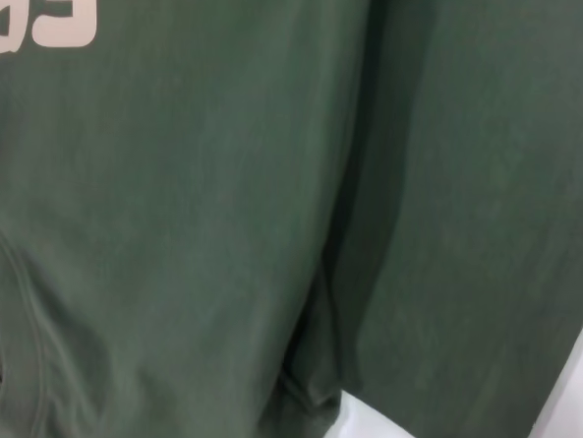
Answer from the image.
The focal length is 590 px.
Measured from the camera, pixel (320, 295) is 22 cm away.
The camera sees pixel (182, 241) at a depth of 24 cm.
The camera is separated from pixel (8, 413) by 28 cm.
The z-distance from the camera to pixel (75, 393) is 26 cm.
Pixel (492, 93) sits 20 cm from the camera.
The vector from pixel (29, 296) to pixel (320, 295) has a length of 14 cm.
Pixel (29, 296) lies at roughly 27 cm from the camera.
